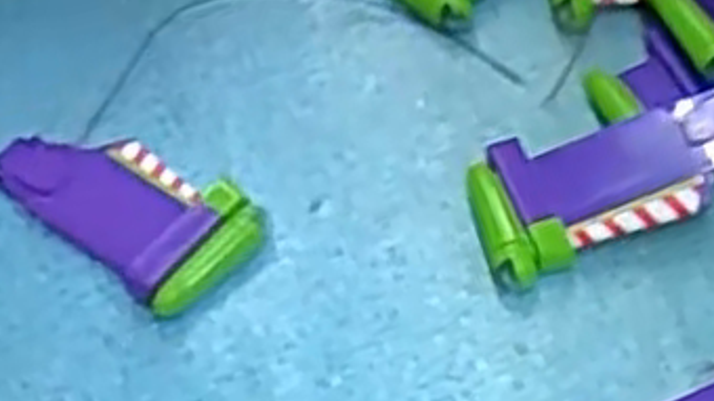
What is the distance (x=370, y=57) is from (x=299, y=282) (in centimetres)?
8.6

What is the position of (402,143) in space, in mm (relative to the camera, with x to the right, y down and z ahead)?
(14, -17, 442)

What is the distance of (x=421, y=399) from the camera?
38.6 cm

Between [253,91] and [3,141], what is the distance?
8.0 centimetres

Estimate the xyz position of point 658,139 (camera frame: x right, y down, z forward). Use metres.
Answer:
(0.087, -0.018, 0.408)

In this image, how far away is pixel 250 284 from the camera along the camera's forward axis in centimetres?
41.7

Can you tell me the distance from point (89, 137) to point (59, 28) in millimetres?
49

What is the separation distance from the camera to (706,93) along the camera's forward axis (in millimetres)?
408

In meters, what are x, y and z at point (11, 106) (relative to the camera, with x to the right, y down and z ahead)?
(-0.110, -0.030, 0.467)

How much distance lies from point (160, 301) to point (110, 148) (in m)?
0.067

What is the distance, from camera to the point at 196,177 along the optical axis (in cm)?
44.8

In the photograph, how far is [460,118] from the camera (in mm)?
443

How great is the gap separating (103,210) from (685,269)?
0.174 m

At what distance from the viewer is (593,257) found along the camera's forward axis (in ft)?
1.323

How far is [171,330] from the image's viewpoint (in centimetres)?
41.1

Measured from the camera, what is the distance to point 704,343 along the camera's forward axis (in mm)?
385

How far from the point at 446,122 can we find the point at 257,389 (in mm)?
105

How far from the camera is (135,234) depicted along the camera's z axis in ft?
1.388
